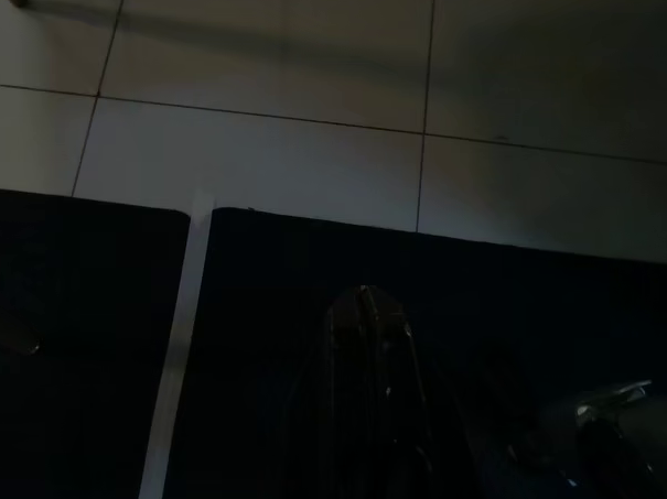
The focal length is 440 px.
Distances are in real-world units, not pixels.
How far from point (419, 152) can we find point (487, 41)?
0.900ft

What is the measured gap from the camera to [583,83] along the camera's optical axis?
0.843m

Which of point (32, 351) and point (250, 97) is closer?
point (32, 351)

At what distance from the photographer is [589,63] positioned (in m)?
0.850

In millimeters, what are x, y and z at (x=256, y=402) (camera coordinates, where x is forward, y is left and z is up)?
(657, 114, -228)

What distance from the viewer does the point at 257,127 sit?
77.8 centimetres

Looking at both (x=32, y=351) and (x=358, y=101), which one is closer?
(x=32, y=351)

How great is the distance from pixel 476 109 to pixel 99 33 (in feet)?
2.348

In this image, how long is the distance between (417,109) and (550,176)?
0.892 ft

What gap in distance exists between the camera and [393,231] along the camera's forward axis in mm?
734

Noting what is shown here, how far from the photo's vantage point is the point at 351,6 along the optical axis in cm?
84.5

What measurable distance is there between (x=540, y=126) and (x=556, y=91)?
79mm

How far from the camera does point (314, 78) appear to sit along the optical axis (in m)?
0.810

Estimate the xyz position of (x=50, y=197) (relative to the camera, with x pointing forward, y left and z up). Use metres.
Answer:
(0.730, 0.472, 0.087)

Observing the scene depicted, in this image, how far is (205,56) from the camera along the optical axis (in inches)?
32.07

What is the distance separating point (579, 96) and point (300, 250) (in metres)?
0.609

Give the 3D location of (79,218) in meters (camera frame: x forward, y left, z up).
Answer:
(0.720, 0.416, 0.051)

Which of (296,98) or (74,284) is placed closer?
(74,284)

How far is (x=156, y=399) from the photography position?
653mm

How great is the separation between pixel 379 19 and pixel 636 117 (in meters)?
0.523

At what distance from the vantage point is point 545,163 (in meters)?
0.809
